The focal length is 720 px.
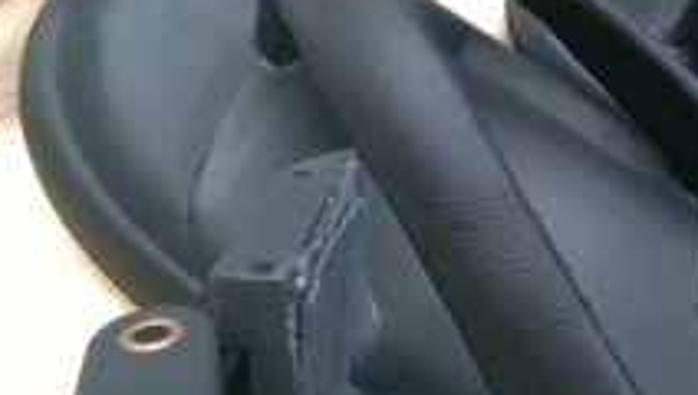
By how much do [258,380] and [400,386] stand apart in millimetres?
72

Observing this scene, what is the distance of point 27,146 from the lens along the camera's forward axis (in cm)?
18.1

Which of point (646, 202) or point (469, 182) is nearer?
point (469, 182)

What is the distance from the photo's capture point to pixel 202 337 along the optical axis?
0.073 meters

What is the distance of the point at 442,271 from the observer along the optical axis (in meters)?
0.134

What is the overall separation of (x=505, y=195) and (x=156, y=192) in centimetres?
8.2

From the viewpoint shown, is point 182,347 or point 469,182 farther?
point 469,182

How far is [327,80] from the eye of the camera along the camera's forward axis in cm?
14.6

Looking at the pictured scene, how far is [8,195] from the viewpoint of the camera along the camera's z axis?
185 millimetres

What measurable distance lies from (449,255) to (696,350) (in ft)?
0.224

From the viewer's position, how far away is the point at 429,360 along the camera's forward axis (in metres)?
0.146

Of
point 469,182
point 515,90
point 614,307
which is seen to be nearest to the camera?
point 469,182

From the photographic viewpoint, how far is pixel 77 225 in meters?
0.170

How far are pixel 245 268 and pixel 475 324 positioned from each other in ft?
0.219

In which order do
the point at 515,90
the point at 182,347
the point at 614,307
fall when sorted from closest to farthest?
the point at 182,347
the point at 614,307
the point at 515,90

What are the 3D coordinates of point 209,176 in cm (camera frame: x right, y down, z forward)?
(-3.2, -0.5, 17.5)

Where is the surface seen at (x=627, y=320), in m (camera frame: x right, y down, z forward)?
(0.064, 0.029, 0.157)

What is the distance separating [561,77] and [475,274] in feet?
0.276

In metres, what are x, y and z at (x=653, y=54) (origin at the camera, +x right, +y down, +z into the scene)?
(0.073, -0.035, 0.163)

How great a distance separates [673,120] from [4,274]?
16.2 cm

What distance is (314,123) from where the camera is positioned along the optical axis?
0.185m

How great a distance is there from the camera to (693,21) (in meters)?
0.209
